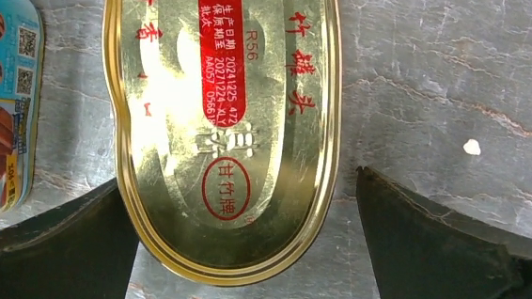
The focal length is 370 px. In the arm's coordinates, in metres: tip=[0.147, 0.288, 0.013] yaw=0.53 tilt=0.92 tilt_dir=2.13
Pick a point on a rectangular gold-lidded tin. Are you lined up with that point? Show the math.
Rectangular gold-lidded tin: at (223, 55)
Where the gripper would land if lowered vertically: (251, 179)
Gap right in the picture: about -0.007 m
Gap up in the picture: about 0.041 m
Picture right, in the arm's axes = (cos(yaw), sin(yaw)) = (cos(0.53), sin(0.53)) = (0.863, 0.506)
Picture up, in the arm's axes = (-sin(yaw), cos(yaw)) = (-0.506, 0.863)
Move = gap right * picture right + gap up * picture up = -0.007 * (0.863, 0.506) + 0.041 * (-0.506, 0.863) = (-0.027, 0.032) m
New position = tip + move = (0.147, 0.288) + (-0.027, 0.032) = (0.120, 0.320) m
Distance to move = sqrt((-0.027)^2 + 0.032^2) = 0.042 m
Lined up (within 0.02 m)? 0.042 >= 0.02, so no
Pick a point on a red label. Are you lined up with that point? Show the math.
Red label: at (221, 6)
Where the gripper would land if lowered vertically: (251, 179)
Gap right in the picture: about -0.007 m
Gap up in the picture: about 0.057 m
Picture right, in the arm's axes = (cos(yaw), sin(yaw)) = (cos(0.53), sin(0.53)) = (0.863, 0.506)
Picture up, in the arm's axes = (-sin(yaw), cos(yaw)) = (-0.506, 0.863)
Move = gap right * picture right + gap up * picture up = -0.007 * (0.863, 0.506) + 0.057 * (-0.506, 0.863) = (-0.035, 0.046) m
New position = tip + move = (0.147, 0.288) + (-0.035, 0.046) = (0.112, 0.334) m
Distance to move = sqrt((-0.035)^2 + 0.046^2) = 0.058 m
Lined up (within 0.02 m)? 0.058 >= 0.02, so no
